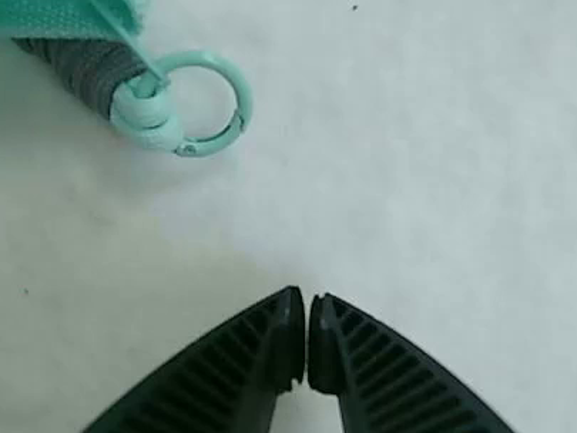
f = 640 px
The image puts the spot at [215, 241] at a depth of 14.5 cm.
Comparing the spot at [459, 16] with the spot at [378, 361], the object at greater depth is the spot at [459, 16].
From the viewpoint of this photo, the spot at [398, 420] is 9.4 cm away.
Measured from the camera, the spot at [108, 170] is 14.9 cm away.
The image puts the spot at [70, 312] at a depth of 14.6 cm.
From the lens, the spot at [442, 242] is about 14.0 cm away.
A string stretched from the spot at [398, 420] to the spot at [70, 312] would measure 8.3 cm.
